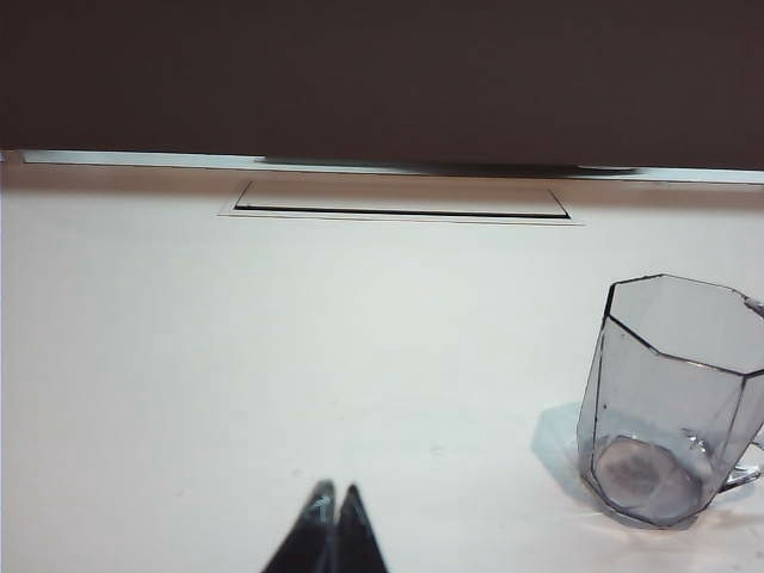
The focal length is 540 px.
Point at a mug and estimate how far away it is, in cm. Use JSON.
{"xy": [675, 400], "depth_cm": 22.0}
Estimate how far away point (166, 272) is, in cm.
47.0
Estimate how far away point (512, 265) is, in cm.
50.3
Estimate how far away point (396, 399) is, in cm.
34.0
